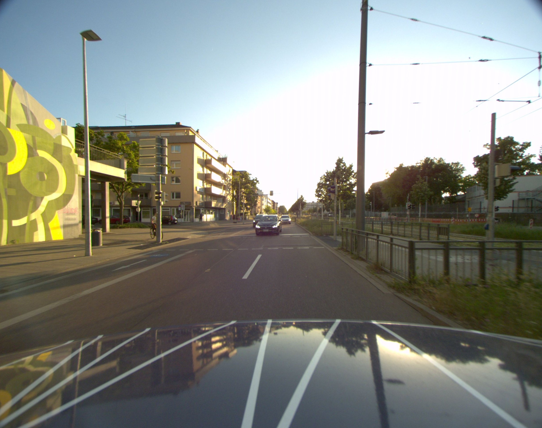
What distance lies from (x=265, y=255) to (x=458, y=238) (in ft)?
45.3

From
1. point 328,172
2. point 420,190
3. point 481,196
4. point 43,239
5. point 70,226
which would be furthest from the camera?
point 481,196

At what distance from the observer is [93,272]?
6.34 m

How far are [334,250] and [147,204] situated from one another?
3657 centimetres

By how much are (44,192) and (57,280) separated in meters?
9.00

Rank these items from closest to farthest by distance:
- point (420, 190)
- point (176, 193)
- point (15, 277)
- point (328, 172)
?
point (15, 277) < point (328, 172) < point (420, 190) < point (176, 193)

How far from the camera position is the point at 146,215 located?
36576 millimetres

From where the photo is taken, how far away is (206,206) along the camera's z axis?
131 ft

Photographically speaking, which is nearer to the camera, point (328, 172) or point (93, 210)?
point (328, 172)

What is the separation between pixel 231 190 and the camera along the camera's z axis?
54083 millimetres

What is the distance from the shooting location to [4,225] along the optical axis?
31.1ft

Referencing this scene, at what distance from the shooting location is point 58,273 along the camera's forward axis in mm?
6097

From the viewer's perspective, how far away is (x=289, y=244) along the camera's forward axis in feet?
37.0

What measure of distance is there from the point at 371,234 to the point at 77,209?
1924cm

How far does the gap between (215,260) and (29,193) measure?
439 inches

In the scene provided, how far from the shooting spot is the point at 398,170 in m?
76.0

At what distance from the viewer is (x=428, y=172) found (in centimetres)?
5324

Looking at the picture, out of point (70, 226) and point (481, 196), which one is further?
point (481, 196)

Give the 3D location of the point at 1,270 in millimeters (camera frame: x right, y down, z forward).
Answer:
(-8358, 1761, 6191)

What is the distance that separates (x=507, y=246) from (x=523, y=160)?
6885 centimetres

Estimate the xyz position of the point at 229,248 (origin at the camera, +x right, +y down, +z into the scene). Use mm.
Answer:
(-2171, 1793, 10404)

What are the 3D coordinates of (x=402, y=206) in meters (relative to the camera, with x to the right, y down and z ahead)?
(50.46, -2.98, 78.30)

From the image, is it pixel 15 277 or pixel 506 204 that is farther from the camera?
pixel 506 204
